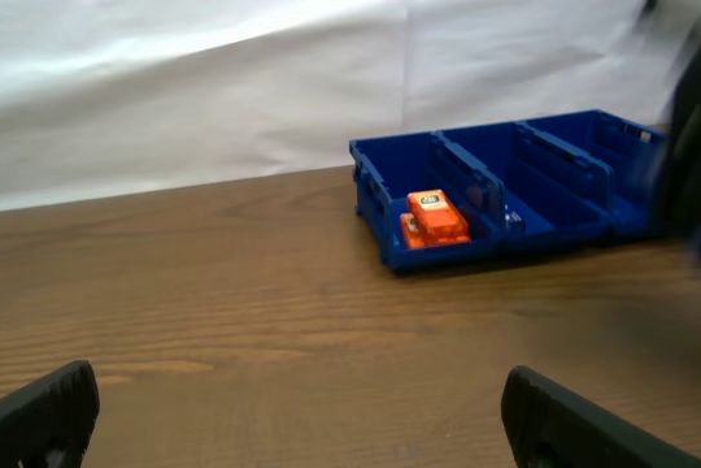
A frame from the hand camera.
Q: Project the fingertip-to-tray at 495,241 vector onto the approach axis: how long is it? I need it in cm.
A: 26.4
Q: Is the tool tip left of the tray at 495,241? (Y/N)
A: Y
